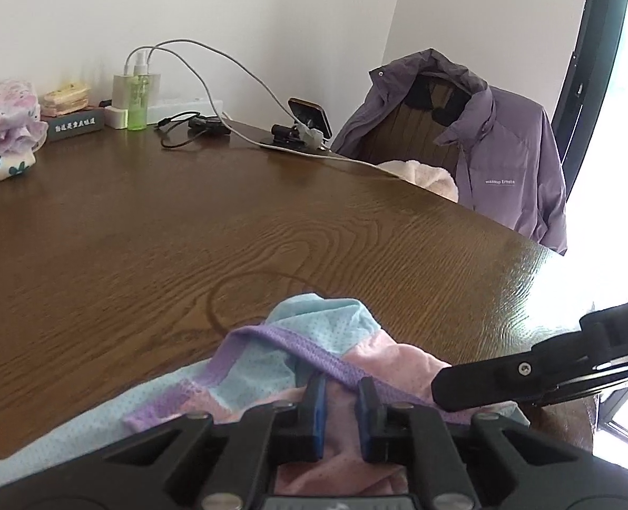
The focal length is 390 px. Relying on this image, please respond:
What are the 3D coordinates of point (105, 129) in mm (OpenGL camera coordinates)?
(-335, 208, -543)

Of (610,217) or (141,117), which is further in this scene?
(610,217)

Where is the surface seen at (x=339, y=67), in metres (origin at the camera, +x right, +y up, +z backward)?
(0.067, 0.564, -1.077)

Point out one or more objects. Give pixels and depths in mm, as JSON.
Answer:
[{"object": "purple jacket", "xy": [497, 153], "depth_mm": 743}, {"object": "wooden table", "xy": [181, 232], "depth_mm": 291}]

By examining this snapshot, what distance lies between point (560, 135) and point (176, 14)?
3.545 ft

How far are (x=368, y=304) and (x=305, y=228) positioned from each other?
10.4 centimetres

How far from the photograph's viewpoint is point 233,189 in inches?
15.06

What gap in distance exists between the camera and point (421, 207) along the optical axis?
0.44 meters

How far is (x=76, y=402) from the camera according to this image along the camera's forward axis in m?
0.14

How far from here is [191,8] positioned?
647mm

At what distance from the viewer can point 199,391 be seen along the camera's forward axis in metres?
0.16

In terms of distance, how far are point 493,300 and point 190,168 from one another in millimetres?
341

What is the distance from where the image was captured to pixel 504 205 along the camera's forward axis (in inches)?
29.25

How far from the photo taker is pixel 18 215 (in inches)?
10.91

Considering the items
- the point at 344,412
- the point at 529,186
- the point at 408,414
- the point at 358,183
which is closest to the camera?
the point at 408,414

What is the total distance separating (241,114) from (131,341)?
811mm

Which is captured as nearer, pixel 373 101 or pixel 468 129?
pixel 468 129

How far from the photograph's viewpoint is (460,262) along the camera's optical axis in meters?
0.33
